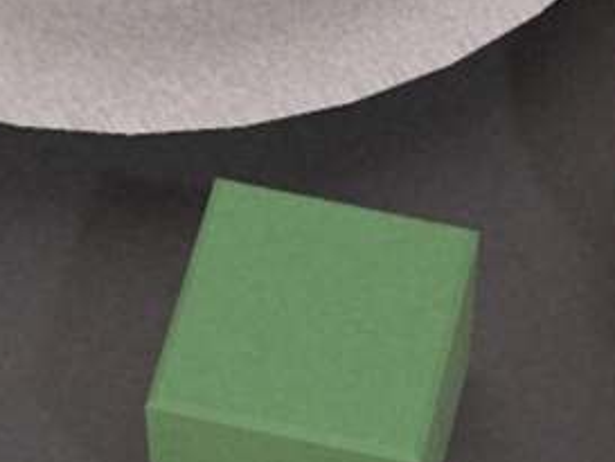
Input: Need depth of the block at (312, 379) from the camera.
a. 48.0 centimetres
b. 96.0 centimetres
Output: a
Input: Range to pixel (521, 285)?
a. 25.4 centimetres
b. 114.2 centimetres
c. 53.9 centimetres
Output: c
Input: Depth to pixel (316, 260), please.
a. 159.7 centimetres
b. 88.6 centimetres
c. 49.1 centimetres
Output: c
